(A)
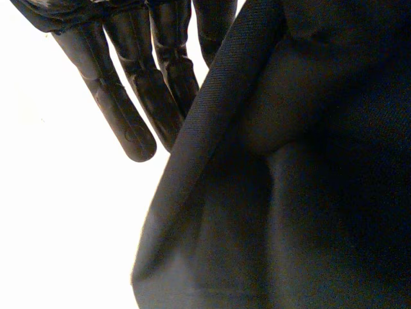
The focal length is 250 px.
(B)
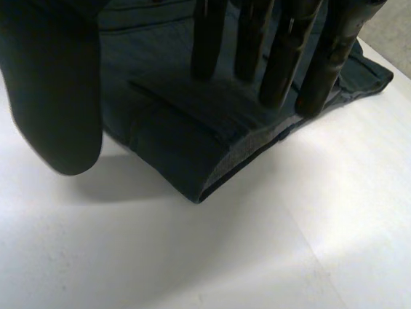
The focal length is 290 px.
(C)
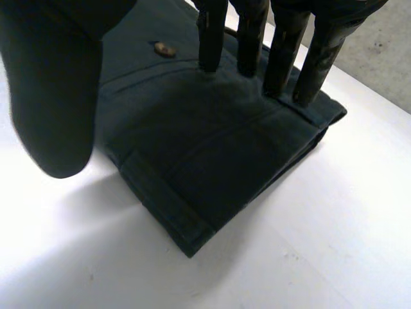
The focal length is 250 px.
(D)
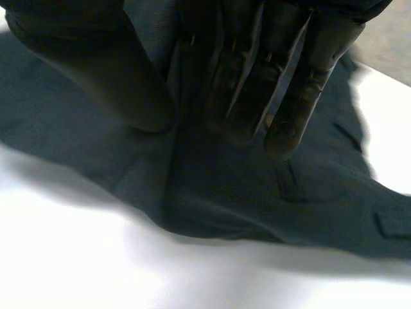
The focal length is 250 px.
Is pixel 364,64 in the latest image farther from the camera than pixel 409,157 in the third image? Yes
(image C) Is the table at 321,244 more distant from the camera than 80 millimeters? Yes
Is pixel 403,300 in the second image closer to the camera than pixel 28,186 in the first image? Yes
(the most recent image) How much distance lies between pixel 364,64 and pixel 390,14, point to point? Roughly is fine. Approximately 124 millimeters
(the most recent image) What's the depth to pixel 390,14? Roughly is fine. Approximately 629 millimeters
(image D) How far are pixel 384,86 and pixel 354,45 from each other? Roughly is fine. Approximately 222 millimeters
